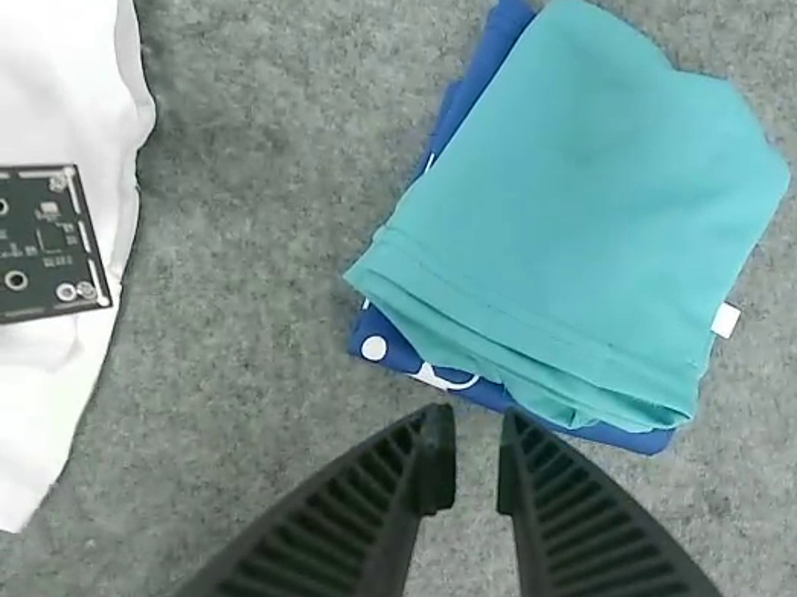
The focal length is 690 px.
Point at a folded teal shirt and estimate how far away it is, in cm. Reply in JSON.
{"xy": [579, 253], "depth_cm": 28.1}
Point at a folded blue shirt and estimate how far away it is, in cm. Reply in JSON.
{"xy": [444, 361], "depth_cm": 27.4}
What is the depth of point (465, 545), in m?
0.305
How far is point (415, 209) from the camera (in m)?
0.265
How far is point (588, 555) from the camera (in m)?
0.093
